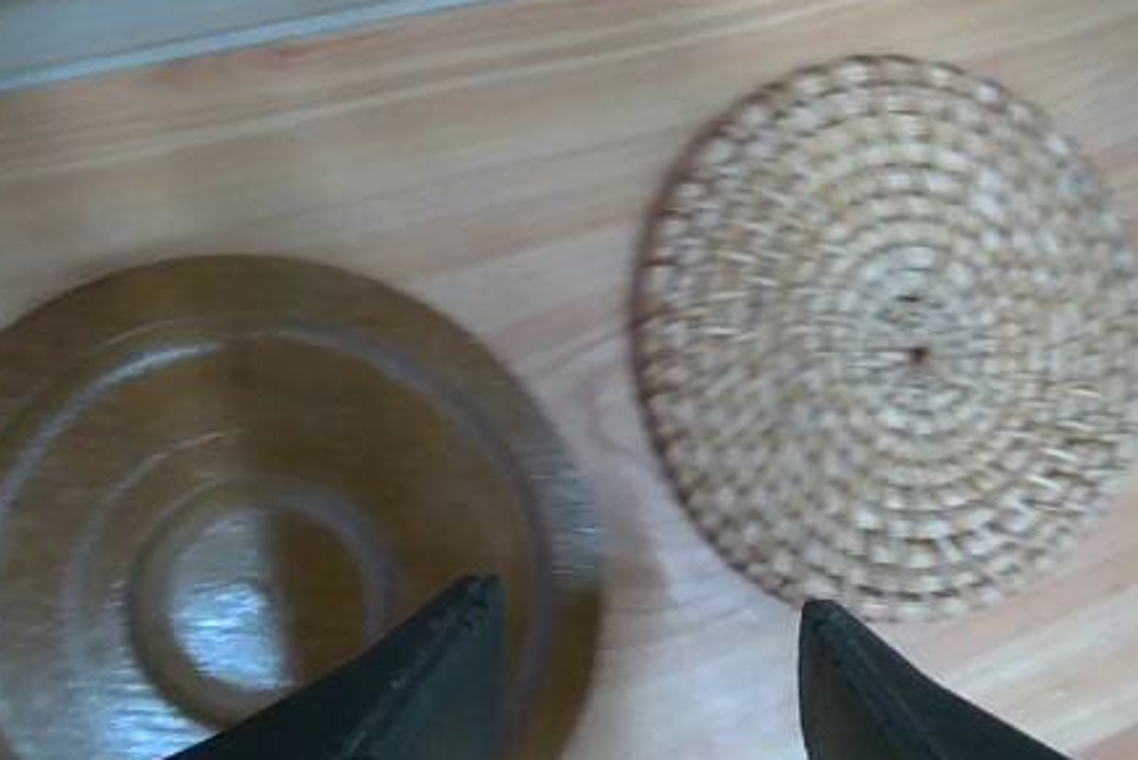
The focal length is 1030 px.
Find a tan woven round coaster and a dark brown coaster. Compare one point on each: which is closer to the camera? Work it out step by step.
Tan woven round coaster: pixel (894, 319), depth ≈ 19.4 cm
Dark brown coaster: pixel (177, 493), depth ≈ 16.0 cm
Comparison: 16.0 < 19.4
Closer: dark brown coaster
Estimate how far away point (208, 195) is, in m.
0.166
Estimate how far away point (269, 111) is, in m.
0.168
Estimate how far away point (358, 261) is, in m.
0.172
